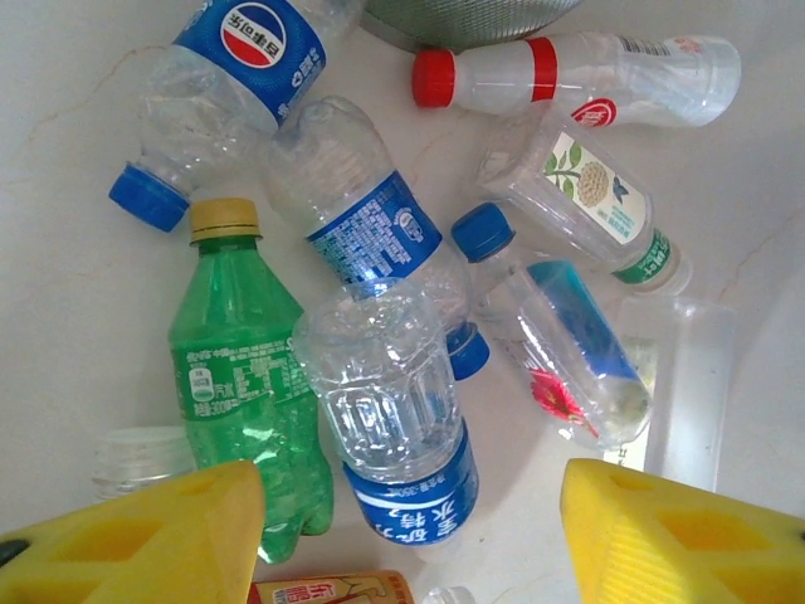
<question>How wide does the shiny blue printed label at (384, 235) measure in cm? Use a full sentence.</question>
<answer>The true width of the shiny blue printed label at (384, 235) is 5.0 centimeters.</answer>
<question>Say how far the green plastic bottle at (247, 399) is from the shiny blue printed label at (384, 235). I need it in cm. Use a full sentence.</question>
<answer>The green plastic bottle at (247, 399) and the shiny blue printed label at (384, 235) are 9.2 centimeters apart.</answer>
<question>What's the range from the camera to the green plastic bottle in cm? Tell me briefly.</question>
<answer>The depth of the green plastic bottle is 20.3 centimeters.</answer>
